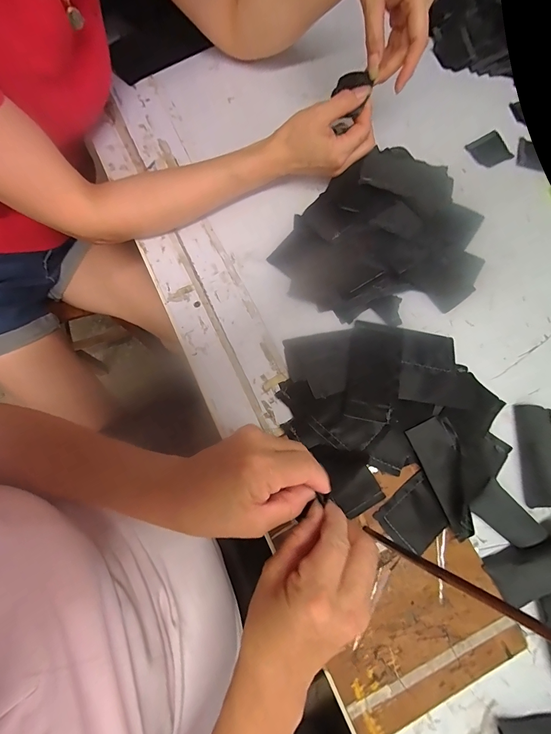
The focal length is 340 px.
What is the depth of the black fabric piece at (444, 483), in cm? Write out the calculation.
Edge pixels: (419, 424), (472, 534)
True size: about 12.5 cm
Size in the image = sqrt((472 - 419)^2 + (534 - 424)^2) = 122 px
Depth = focal length * true size / size in the image = 340 * 12.5 / 122 = 34.8 cm
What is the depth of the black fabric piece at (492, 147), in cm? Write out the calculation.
Edge pixels: (474, 160), (505, 143)
True size: about 5.0 cm
Size in the image = sqrt((505 - 474)^2 + (160 - 143)^2) = 35 px
Depth = focal length * true size / size in the image = 340 * 5.0 / 35 = 48.6 cm
